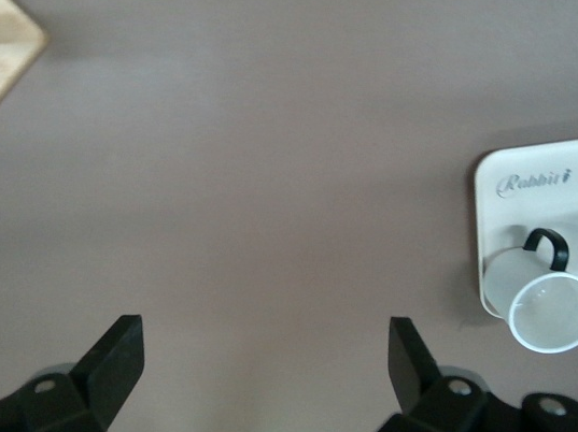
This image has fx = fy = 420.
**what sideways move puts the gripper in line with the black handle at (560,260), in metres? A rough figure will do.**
Seen from the wrist camera, the black handle at (560,260) is offset from the fingertips by 0.30 m to the right.

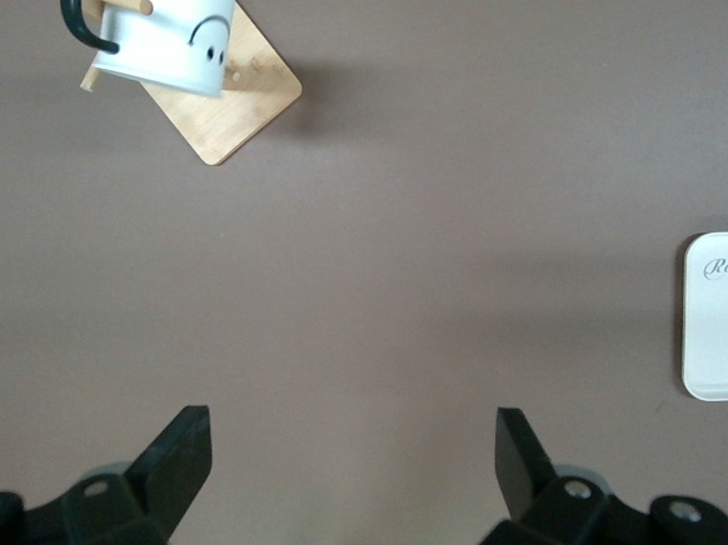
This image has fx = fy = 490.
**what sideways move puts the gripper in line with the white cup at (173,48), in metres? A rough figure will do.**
Seen from the wrist camera, the white cup at (173,48) is offset from the fingertips by 0.14 m to the left.

